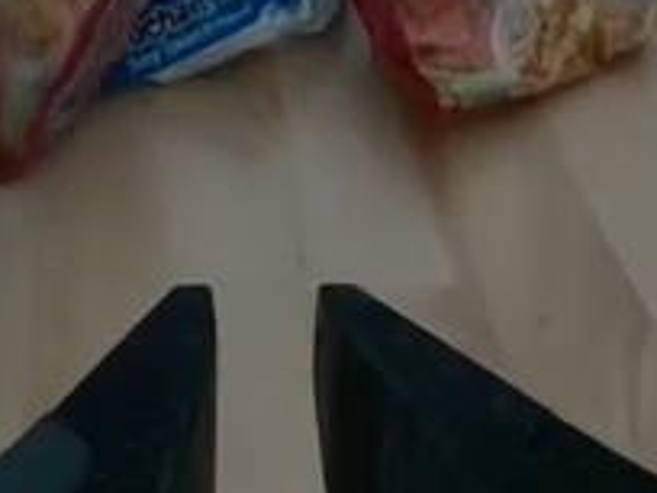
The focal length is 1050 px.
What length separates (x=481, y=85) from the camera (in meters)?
0.36

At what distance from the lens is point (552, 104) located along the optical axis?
1.272 feet

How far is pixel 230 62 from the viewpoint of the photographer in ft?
1.33

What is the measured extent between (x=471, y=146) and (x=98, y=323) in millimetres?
145

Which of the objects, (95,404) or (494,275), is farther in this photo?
(494,275)

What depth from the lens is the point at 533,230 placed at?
347mm

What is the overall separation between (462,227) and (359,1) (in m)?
0.09

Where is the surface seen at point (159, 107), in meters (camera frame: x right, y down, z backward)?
(-0.064, -0.052, -0.387)

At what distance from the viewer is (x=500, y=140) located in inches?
14.78

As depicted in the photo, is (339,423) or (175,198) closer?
(339,423)

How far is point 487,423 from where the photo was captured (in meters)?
0.08

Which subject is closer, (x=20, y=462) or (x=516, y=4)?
(x=20, y=462)

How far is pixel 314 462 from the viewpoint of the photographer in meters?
0.29

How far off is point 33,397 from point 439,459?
0.804 feet

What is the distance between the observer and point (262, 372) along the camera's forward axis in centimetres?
30.6

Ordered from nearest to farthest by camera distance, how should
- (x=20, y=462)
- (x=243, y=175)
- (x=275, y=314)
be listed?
(x=20, y=462)
(x=275, y=314)
(x=243, y=175)

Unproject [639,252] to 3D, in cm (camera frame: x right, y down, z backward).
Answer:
(9.5, 0.1, -34.1)

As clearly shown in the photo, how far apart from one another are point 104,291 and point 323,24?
0.14 m

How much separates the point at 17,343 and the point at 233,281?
6.9cm

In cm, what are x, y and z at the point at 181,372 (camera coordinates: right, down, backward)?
(-1.2, 1.0, -8.3)

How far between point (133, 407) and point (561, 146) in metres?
0.32

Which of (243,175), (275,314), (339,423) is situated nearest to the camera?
(339,423)

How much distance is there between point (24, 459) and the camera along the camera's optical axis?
6.8 cm
